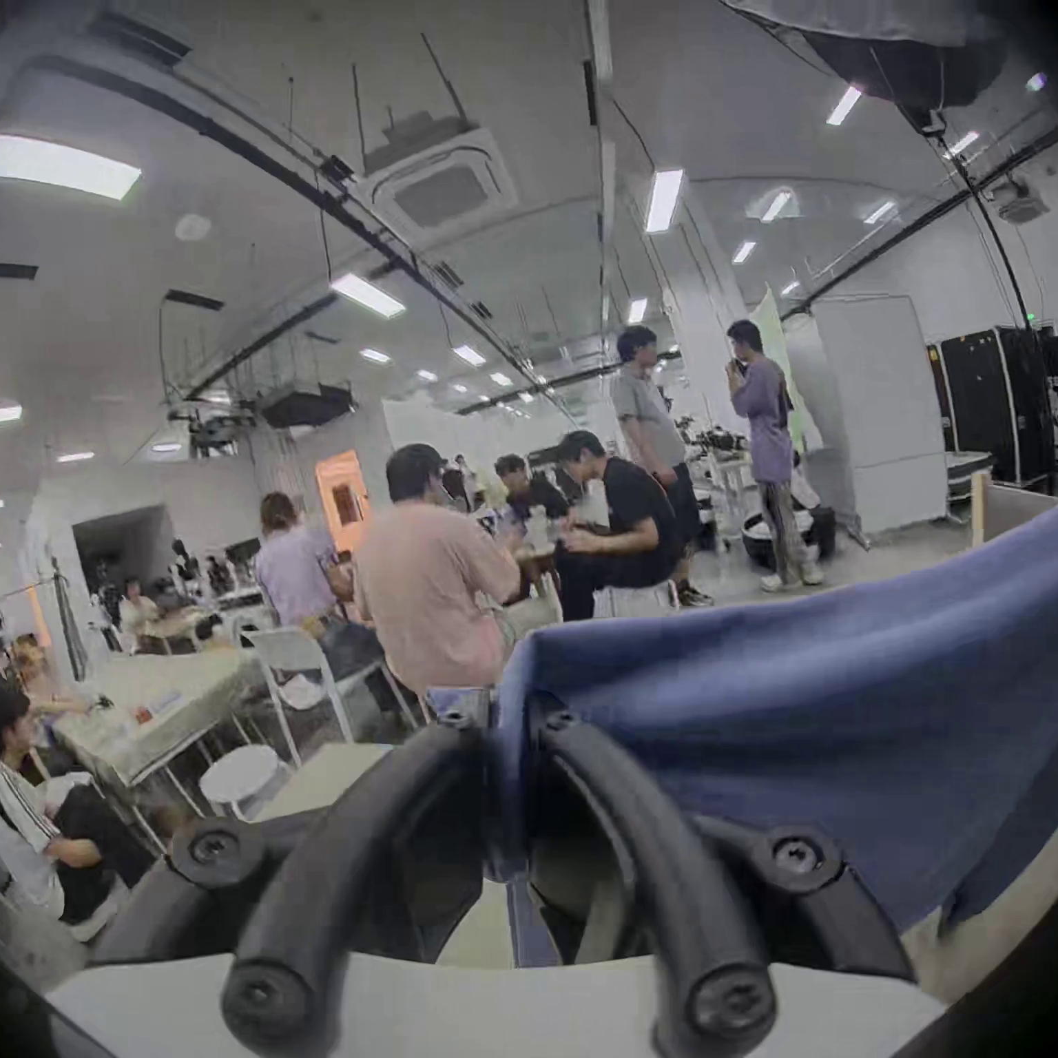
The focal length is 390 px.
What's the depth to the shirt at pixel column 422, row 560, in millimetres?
1228

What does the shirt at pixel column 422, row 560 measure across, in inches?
19

